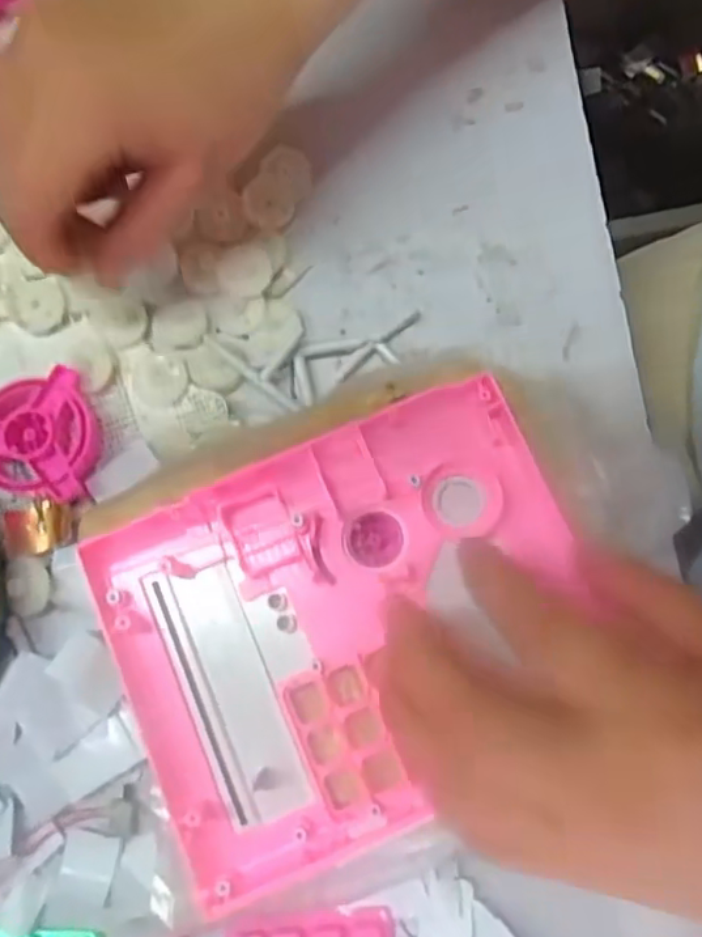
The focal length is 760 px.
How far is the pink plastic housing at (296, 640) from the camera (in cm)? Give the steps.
Edge pixels: (134, 713), (574, 534)
True size ≈ 16.8 cm
Size in the image = √((574 − 134)² + (713 − 534)²) = 475 px
Distance = focal length × true size / size in the image = 760 × 16.8 / 475 = 26.9 cm
